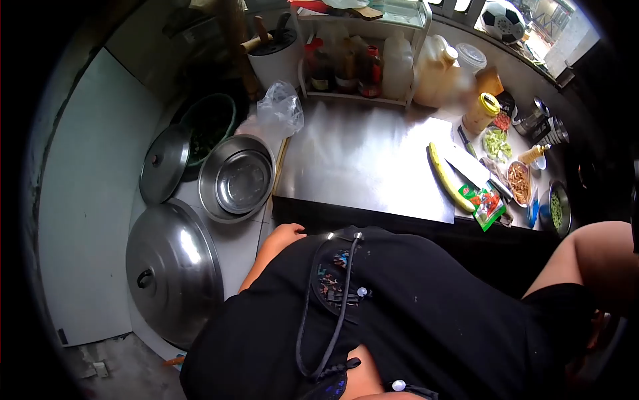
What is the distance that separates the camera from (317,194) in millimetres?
717

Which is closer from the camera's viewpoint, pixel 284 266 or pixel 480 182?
pixel 284 266

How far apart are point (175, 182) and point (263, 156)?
42.6 centimetres

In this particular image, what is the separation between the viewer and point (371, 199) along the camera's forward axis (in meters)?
0.649

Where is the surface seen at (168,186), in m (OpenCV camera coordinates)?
(-0.683, -0.083, 0.630)

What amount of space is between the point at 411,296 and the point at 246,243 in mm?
563

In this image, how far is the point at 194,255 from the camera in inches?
21.10

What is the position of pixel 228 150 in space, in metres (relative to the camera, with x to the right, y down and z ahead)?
(-0.330, -0.174, 0.557)

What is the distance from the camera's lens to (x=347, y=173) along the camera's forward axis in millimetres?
727

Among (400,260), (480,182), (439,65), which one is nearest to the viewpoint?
(400,260)

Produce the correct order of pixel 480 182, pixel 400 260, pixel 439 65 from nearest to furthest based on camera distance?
pixel 400 260
pixel 439 65
pixel 480 182

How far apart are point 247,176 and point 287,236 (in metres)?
0.278

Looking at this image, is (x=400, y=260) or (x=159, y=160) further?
(x=159, y=160)

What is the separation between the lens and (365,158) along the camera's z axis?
3.441 ft

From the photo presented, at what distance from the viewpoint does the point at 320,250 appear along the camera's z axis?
0.816 ft

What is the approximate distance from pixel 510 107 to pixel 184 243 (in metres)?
1.455

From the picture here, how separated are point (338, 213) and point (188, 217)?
0.747 metres

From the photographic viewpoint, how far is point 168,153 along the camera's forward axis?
24.29 inches

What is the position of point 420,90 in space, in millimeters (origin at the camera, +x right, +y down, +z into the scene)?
(291, -397, 580)

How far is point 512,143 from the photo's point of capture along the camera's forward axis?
66.6 centimetres

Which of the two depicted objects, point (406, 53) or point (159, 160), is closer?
point (406, 53)

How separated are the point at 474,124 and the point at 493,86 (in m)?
0.199

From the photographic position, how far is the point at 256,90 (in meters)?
0.636
